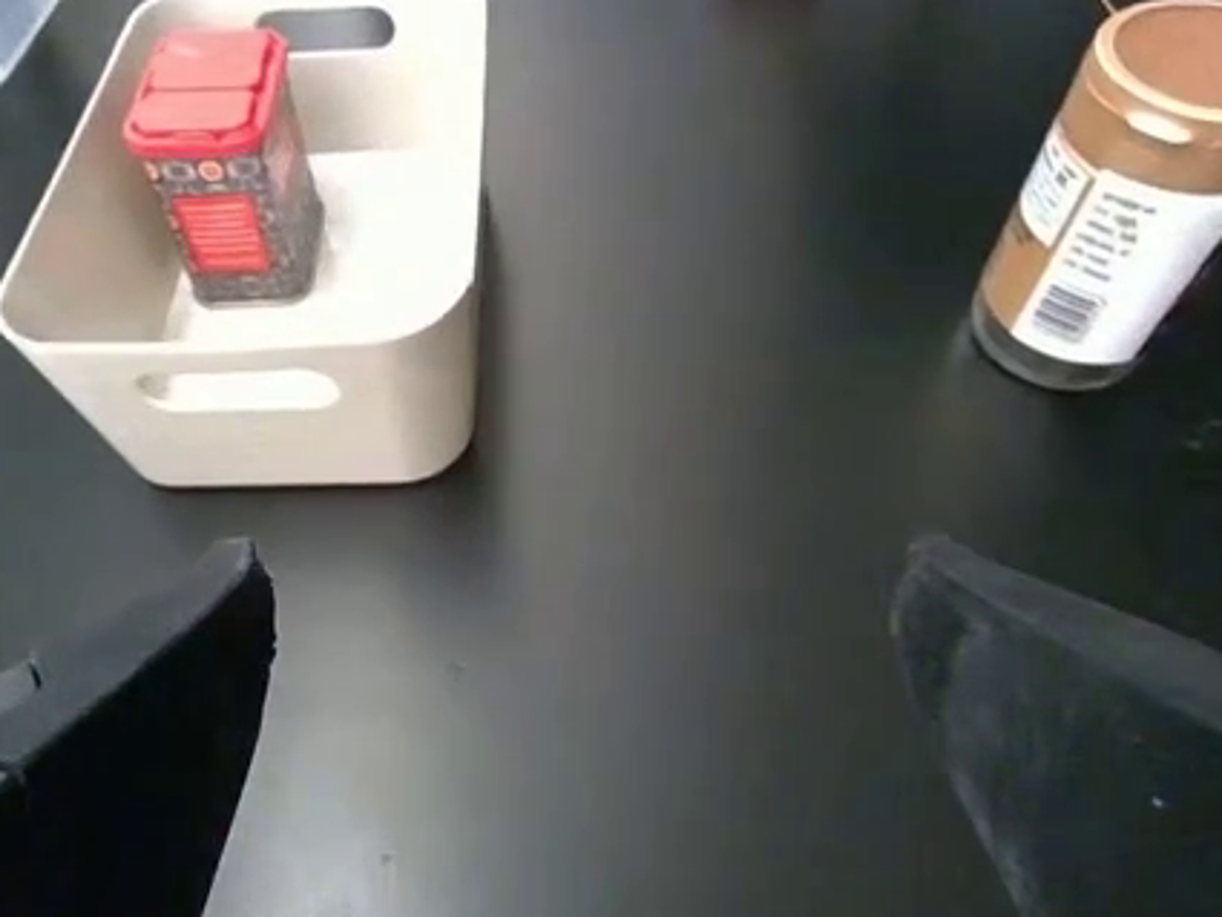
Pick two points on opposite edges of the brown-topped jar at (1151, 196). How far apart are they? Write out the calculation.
True size ≈ 5.8 cm
Endpoints: (1053, 123), (1214, 244)
Size in the image = √((1214 - 1053)² + (244 - 123)²) = 201 px
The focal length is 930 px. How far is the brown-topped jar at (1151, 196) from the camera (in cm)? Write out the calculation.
Distance from the camera = focal length × true size / size in the image = 930 × 5.8 / 201 = 26.8 cm
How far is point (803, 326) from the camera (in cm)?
36.8
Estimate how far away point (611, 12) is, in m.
0.505
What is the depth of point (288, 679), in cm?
28.8
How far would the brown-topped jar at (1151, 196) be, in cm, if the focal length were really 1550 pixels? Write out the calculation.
Distance from the camera = focal length × true size / size in the image = 1550 × 5.8 / 201 = 44.7 cm
